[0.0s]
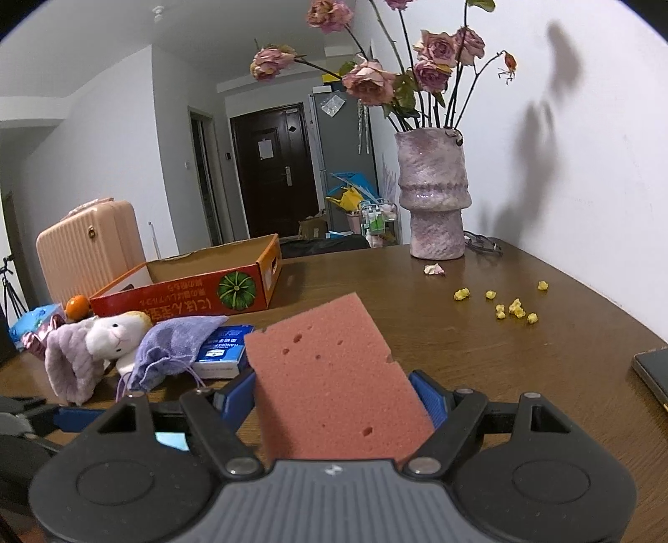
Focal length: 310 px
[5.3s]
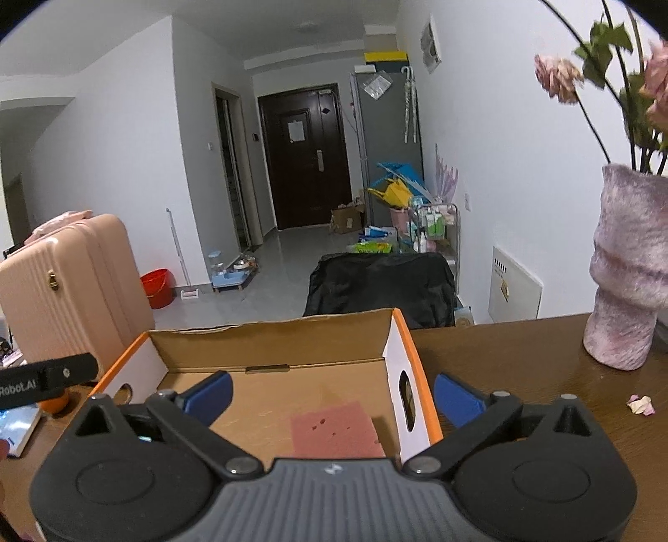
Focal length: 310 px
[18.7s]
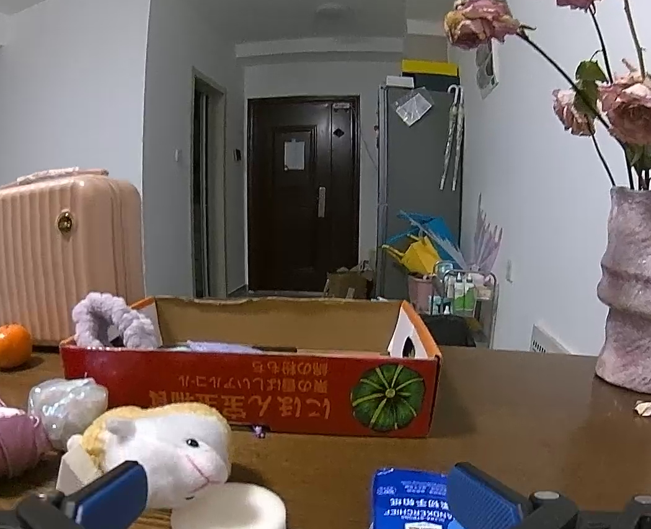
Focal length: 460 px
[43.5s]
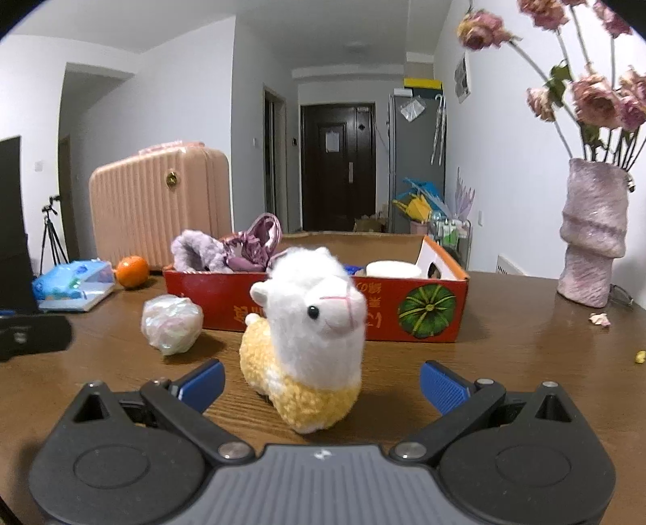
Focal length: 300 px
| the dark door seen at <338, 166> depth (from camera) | 4.357 m |
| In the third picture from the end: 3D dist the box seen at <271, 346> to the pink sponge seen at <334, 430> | 0.151 m |
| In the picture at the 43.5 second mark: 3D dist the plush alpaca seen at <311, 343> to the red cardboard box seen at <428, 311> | 0.168 m |
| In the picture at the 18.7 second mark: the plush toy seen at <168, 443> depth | 0.192 m |
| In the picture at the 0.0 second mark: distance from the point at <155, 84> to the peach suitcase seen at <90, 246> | 2.718 m |
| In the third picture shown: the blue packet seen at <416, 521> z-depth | 0.206 m |
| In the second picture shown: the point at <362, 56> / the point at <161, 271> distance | 3.731 m |
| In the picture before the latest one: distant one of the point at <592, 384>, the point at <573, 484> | The point at <592, 384> |
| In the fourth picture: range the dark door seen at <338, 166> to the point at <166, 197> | 4.321 m |
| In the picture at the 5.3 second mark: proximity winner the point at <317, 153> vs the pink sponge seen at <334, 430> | The pink sponge seen at <334, 430> |
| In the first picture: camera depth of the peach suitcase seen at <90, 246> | 0.536 m |
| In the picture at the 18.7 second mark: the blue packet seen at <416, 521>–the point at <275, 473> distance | 0.120 m |
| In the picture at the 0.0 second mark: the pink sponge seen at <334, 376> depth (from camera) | 0.127 m |
